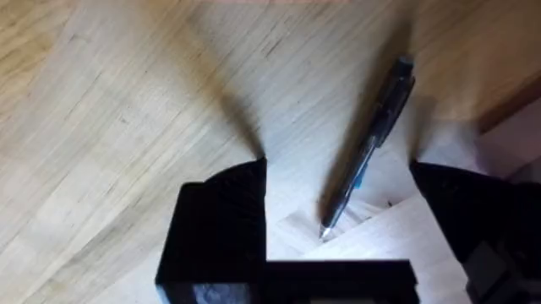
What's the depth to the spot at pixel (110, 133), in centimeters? 20.0 cm
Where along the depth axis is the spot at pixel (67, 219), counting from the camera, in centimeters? 24.3 cm
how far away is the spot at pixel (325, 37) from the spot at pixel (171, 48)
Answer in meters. 0.084 m
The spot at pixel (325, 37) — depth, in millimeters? 166 mm
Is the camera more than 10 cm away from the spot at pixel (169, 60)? yes
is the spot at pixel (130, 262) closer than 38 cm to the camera yes
